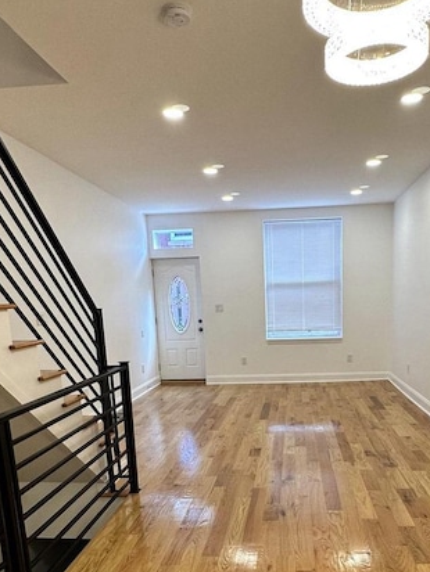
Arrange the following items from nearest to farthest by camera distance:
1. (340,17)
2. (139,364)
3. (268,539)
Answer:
1. (340,17)
2. (268,539)
3. (139,364)

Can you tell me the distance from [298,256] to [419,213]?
7.29 feet

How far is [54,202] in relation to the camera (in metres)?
4.91

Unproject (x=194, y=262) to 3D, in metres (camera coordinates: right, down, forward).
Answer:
(-0.29, -0.26, 7.92)

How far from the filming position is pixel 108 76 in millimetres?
3255

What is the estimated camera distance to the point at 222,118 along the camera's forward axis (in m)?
3.95

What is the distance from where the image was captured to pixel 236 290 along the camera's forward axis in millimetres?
7630

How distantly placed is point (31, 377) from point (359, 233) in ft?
19.6

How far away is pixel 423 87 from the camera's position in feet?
11.1

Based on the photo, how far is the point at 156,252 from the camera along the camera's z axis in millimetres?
7952

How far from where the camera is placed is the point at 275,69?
3.18m

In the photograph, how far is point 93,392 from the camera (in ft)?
10.5

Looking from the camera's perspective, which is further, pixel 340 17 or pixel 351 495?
pixel 351 495

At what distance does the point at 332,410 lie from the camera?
5.34m

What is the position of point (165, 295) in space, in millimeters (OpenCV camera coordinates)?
(-799, 288, 8043)

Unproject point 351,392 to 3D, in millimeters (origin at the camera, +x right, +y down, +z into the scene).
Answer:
(2016, 1599, 6321)

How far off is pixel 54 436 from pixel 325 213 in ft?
18.7

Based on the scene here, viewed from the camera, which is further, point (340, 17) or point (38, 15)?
point (38, 15)

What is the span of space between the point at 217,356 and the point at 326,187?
10.4ft

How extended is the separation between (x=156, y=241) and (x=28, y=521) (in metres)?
5.15

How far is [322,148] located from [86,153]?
2.20 m

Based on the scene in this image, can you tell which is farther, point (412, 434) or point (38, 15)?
point (412, 434)

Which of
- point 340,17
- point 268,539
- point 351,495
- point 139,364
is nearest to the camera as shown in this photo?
point 340,17
